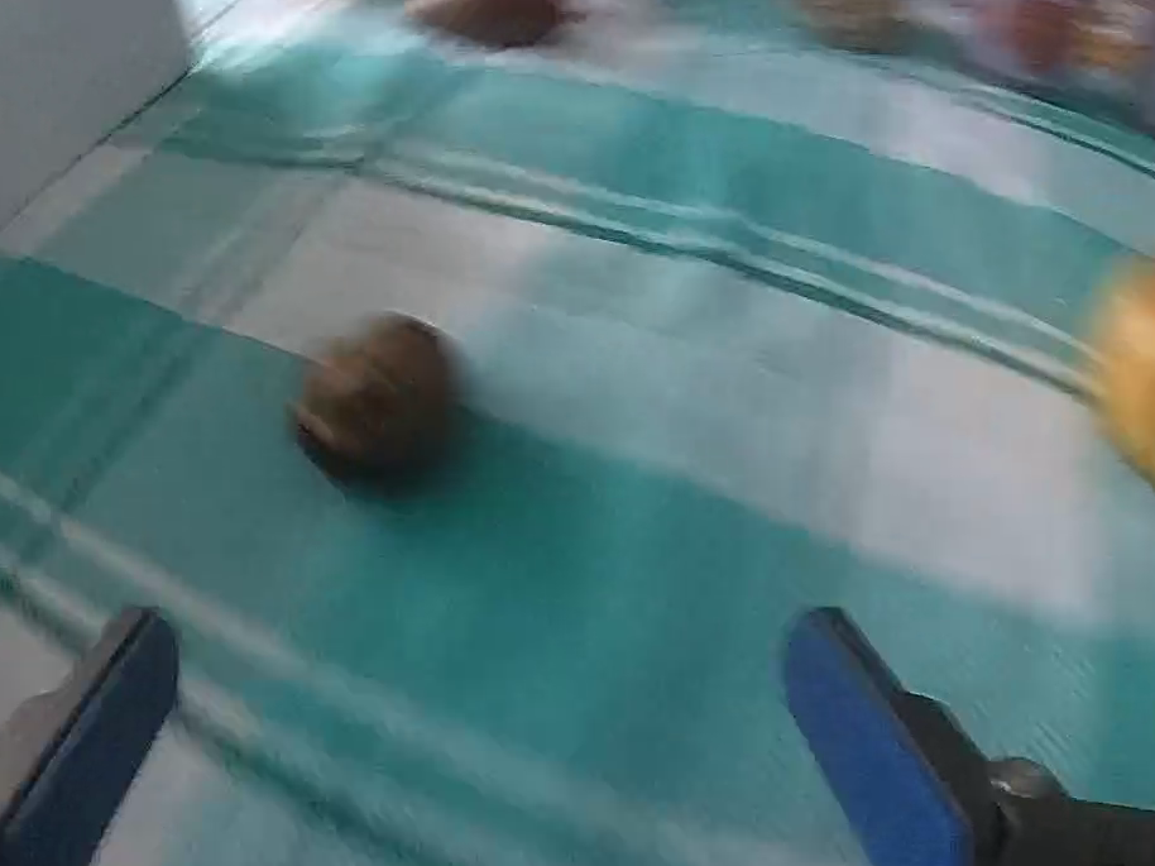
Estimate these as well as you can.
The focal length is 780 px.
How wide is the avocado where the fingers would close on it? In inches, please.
1.6 inches
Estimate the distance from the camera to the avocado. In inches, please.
6.5 inches
